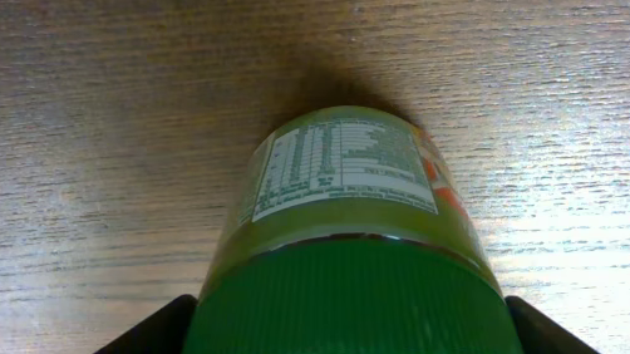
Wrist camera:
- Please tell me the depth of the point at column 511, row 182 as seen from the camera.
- about 5.3 inches
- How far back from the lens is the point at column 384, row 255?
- about 2.6 inches
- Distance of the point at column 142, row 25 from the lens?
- about 4.5 inches
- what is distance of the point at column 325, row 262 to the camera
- about 2.6 inches
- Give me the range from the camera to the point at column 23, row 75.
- about 4.9 inches
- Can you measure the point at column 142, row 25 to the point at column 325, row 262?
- about 3.5 inches
